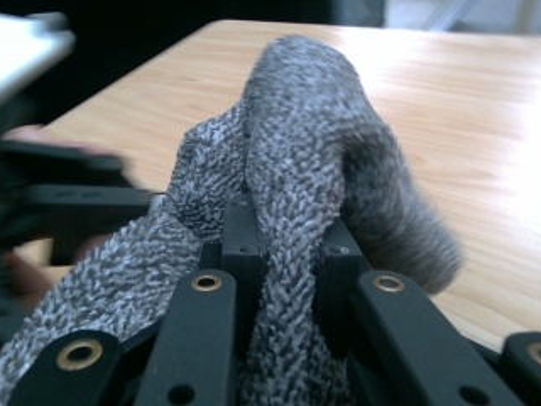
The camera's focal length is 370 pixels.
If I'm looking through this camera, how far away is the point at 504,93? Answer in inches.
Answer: 13.7
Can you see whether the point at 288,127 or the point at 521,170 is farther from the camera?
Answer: point at 521,170
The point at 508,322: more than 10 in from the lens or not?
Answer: Nope
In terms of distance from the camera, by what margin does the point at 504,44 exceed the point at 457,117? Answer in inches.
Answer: 3.2
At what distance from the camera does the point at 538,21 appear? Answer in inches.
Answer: 50.0
